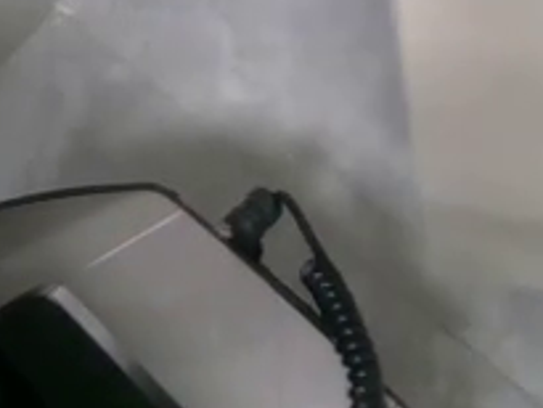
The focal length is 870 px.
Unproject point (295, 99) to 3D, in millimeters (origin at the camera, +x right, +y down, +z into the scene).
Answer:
(19, -96, 783)

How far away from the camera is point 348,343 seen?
0.683 meters

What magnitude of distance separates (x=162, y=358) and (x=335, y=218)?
0.187 meters

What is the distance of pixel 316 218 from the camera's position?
746 mm

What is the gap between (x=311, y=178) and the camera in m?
0.757

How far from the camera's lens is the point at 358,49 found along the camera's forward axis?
0.788 metres

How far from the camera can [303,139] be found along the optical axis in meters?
0.769

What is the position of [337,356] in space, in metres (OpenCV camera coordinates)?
(0.049, 0.117, 0.688)

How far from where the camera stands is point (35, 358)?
2.143ft

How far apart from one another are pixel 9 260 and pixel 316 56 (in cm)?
32.7

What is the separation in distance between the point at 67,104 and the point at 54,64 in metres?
0.048

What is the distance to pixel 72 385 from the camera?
25.61 inches

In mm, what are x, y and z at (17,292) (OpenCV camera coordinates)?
(-203, 69, 680)

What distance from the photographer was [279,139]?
0.775 metres

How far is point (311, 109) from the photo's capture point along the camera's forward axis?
2.547 ft

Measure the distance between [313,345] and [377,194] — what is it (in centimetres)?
14.1
